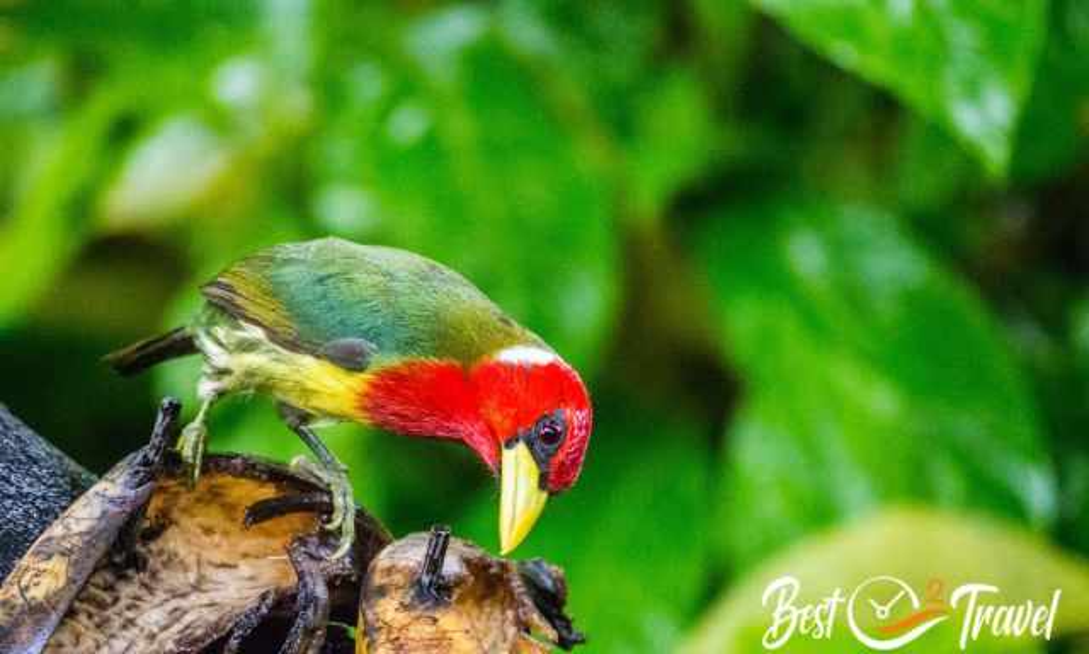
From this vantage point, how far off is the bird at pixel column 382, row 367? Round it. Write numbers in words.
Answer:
fifty-three centimetres
